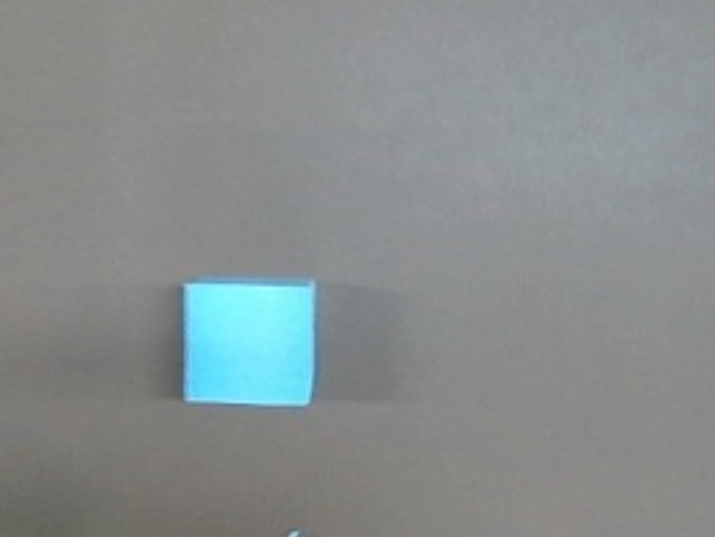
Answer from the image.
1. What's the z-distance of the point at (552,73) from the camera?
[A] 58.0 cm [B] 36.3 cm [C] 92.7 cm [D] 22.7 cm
A
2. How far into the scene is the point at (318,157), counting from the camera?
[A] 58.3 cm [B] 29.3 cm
A
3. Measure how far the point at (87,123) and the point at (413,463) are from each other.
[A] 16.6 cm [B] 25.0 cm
B
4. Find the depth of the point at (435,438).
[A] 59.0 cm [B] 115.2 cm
A
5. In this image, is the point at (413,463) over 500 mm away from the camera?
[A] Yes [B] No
A
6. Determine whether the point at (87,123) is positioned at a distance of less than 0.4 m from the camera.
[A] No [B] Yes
A
